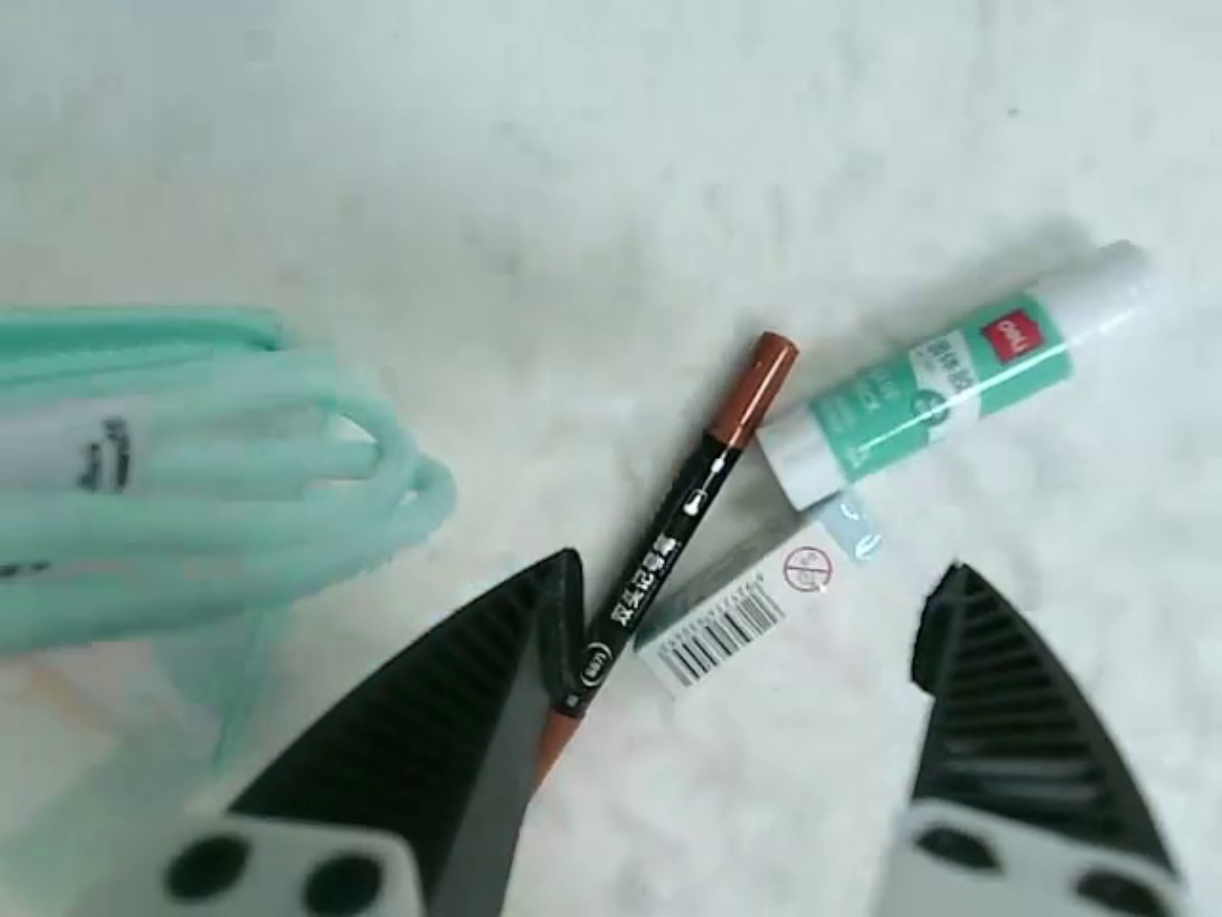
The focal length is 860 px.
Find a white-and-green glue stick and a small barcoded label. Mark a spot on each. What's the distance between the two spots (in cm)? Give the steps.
White-and-green glue stick: at (1016, 344), depth ≈ 19.1 cm
Small barcoded label: at (745, 616), depth ≈ 21.5 cm
Gap across the image ≈ 8.6 cm
Depth gap = 21.5 - 19.1 = 2.4 cm
Straight-line distance = √(gap across the image² + depth gap²) = √(8.6² + 2.4²) = 8.9 cm
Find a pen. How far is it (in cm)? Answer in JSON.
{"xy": [701, 476], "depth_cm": 20.7}
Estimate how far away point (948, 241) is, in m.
0.197
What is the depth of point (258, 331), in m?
0.214
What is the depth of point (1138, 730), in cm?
21.4
